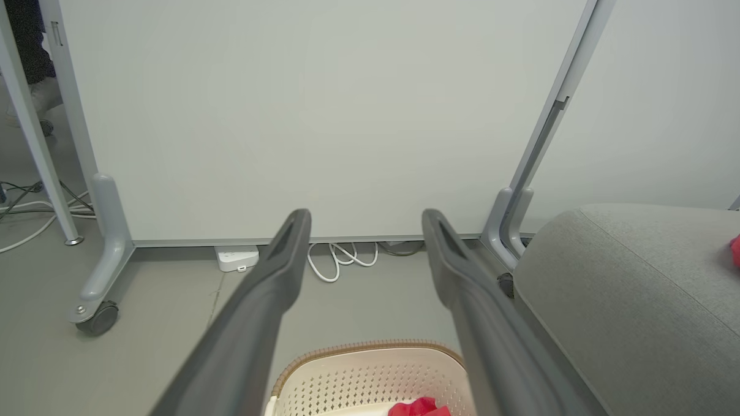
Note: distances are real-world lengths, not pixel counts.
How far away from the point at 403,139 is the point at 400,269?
1.204 ft

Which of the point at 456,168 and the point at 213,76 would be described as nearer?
the point at 213,76

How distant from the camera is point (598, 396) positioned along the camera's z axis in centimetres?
46.0

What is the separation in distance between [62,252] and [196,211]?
0.377 m

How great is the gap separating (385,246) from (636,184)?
842 millimetres

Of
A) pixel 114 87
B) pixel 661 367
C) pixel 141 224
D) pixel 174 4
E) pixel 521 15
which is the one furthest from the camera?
pixel 141 224

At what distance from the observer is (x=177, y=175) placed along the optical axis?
60.6 centimetres

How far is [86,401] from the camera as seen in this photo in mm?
461

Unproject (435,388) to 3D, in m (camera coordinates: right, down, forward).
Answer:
(0.106, 0.296, 0.492)

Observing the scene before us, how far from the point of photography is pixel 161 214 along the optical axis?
2.113 ft

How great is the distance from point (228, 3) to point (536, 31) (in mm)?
601

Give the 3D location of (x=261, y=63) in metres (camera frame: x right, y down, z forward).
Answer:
(-0.196, -0.261, 0.528)

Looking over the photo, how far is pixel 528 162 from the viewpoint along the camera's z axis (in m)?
0.792

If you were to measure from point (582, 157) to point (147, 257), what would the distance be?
118.3 centimetres

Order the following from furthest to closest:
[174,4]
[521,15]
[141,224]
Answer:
[141,224] > [521,15] > [174,4]

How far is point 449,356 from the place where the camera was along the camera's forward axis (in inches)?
18.10

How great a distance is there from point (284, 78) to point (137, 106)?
26.6cm

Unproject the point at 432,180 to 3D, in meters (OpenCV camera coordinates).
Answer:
(0.158, -0.070, 0.752)

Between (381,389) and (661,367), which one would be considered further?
(381,389)

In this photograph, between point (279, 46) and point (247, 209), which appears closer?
point (279, 46)

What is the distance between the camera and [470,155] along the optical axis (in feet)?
2.409

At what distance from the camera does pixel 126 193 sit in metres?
0.603

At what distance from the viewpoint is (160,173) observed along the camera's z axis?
1.956 ft
